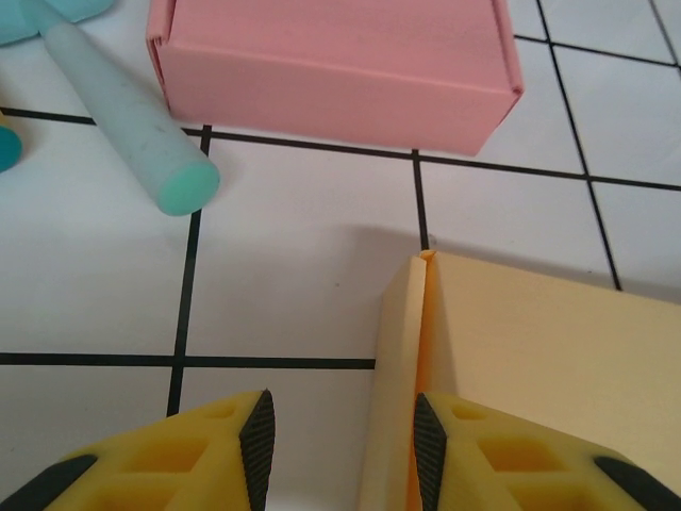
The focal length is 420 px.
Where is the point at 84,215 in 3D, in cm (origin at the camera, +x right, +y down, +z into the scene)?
(-9.9, -1.7, 16.3)

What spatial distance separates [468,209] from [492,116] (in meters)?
0.04

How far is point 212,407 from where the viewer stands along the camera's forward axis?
81 millimetres

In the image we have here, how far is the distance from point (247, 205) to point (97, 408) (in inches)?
3.65

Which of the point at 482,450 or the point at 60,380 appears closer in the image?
the point at 482,450

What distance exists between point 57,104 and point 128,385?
0.407 feet

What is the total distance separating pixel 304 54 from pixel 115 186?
0.304ft

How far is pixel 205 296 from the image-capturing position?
162 millimetres

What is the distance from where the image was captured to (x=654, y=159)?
0.802ft

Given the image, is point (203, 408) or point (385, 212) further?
point (385, 212)

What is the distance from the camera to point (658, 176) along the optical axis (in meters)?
0.24

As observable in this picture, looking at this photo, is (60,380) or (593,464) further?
(60,380)

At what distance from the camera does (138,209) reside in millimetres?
169

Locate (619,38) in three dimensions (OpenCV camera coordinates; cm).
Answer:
(19.0, -14.8, 28.2)

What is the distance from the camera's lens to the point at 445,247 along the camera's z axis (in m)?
0.19

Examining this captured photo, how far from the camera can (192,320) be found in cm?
15.7

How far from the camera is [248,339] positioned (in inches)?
6.27

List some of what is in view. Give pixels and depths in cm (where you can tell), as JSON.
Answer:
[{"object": "paper box", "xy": [553, 363]}, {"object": "folded pink box", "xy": [331, 68], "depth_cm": 16.5}]
